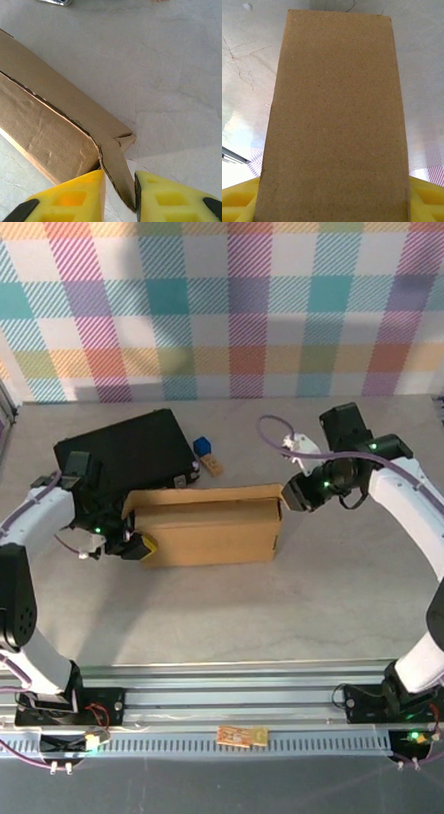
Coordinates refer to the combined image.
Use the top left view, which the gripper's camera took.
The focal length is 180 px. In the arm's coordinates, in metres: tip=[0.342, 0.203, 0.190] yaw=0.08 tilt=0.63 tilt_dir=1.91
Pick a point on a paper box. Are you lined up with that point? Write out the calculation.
Paper box: pixel (31, 120)
Going straight down, the gripper lands at: (141, 153)
Gap right in the image ≈ -0.072 m
Gap up in the image ≈ 0.035 m
Image right, in the arm's axes = (cos(yaw), sin(yaw)) = (cos(0.08), sin(0.08)) = (0.997, 0.080)
Image up, in the arm's axes = (-sin(yaw), cos(yaw)) = (-0.080, 0.997)
Move = gap right * image right + gap up * image up = -0.072 * (0.997, 0.080) + 0.035 * (-0.080, 0.997) = (-0.075, 0.029) m
Goal = tip + move = (0.342, 0.203) + (-0.075, 0.029) = (0.267, 0.232) m
Length of the move = sqrt((-0.075)^2 + 0.029^2) = 0.080 m
Lined up (within 0.02 m)? 0.080 >= 0.02, so no
